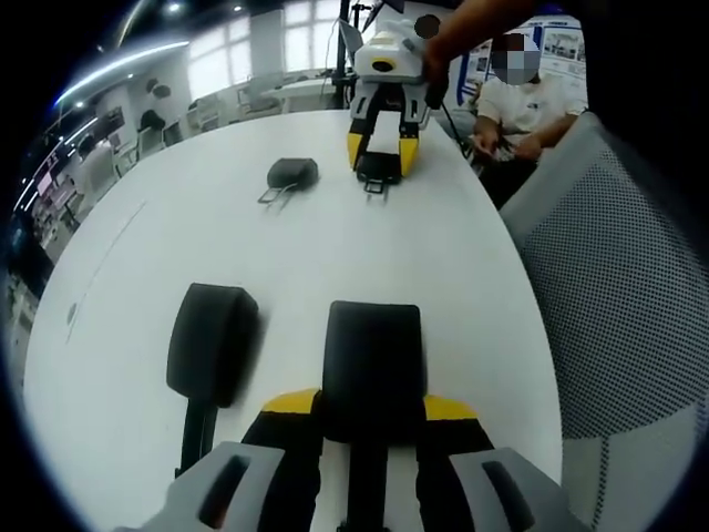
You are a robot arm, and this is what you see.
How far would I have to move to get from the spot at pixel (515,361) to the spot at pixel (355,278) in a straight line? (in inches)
Approximately 5.2 in
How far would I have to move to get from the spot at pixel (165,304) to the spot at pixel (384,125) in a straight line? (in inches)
Approximately 19.5 in
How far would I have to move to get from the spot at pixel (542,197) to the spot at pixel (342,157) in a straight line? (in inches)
Approximately 10.4 in
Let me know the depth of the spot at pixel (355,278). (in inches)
Approximately 6.7 in
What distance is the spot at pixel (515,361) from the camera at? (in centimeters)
Approximately 13.2 cm
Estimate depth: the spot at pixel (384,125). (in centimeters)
Approximately 41.7 cm
